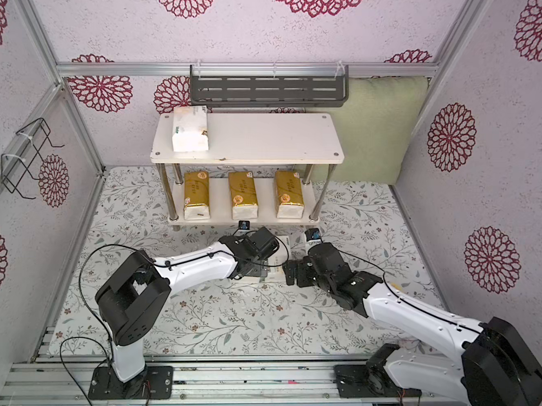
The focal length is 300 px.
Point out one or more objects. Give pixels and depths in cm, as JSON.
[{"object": "green fabric cushion", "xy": [374, 125], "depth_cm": 99.1}, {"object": "aluminium base rail", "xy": [248, 384], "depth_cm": 76.5}]
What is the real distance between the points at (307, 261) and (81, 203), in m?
0.87
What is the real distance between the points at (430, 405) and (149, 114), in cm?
116.6
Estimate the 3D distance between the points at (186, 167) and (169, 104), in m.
0.27
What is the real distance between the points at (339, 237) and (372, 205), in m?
0.21
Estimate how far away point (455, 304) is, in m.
0.92
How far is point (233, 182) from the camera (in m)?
1.02
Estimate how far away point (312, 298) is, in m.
0.90
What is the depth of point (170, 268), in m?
0.51
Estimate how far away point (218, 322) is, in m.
0.85
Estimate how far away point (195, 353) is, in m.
0.80
